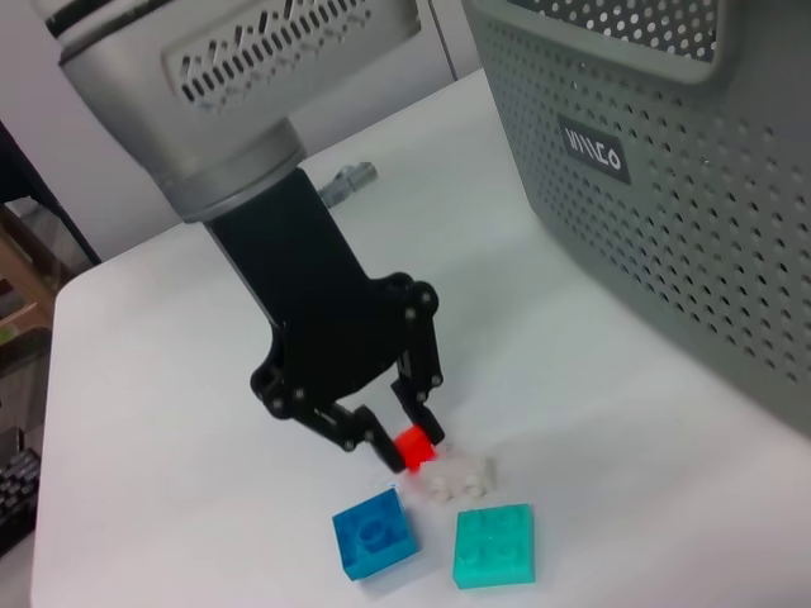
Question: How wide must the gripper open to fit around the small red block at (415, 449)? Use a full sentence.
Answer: Width-wise, the small red block at (415, 449) comes in at 1.5cm.

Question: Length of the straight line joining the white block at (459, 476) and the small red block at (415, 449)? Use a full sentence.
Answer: The straight-line distance between the white block at (459, 476) and the small red block at (415, 449) is 2.5cm.

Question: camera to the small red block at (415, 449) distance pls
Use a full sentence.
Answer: In this image, the depth of the small red block at (415, 449) is roughly 36.2cm.

